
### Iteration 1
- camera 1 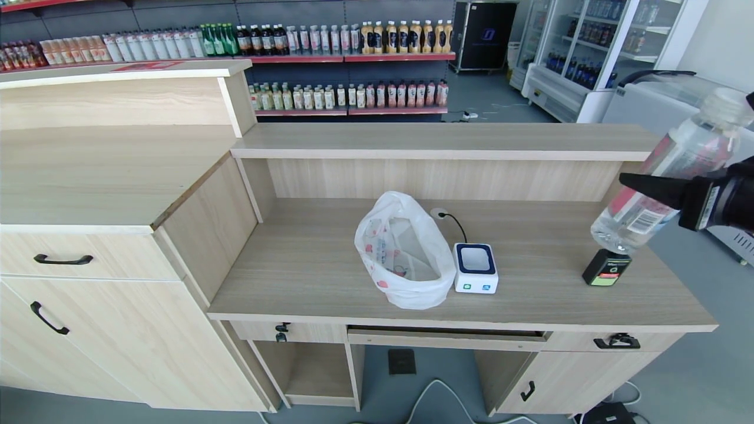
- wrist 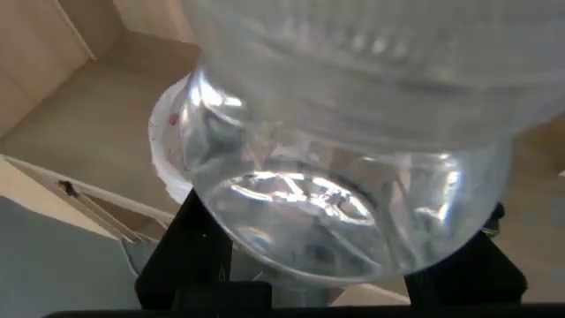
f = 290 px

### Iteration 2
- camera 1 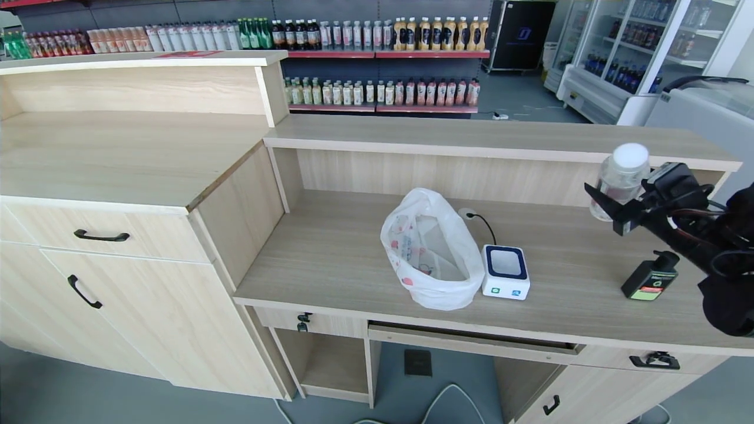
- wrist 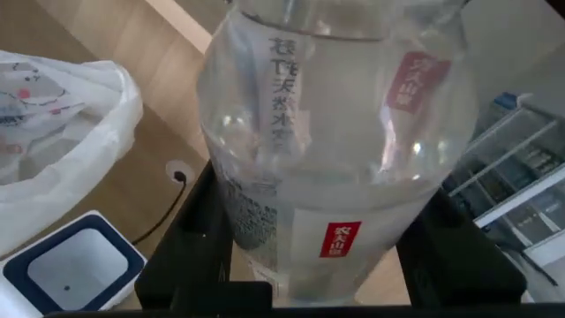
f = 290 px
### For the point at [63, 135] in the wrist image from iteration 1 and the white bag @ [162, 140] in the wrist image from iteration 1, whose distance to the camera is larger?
point at [63, 135] in the wrist image from iteration 1

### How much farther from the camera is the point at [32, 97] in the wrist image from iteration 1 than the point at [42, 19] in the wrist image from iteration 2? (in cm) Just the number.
9.9

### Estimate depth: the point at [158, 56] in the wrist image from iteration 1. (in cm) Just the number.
81.5

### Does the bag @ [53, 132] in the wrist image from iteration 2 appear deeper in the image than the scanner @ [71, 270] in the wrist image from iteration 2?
yep

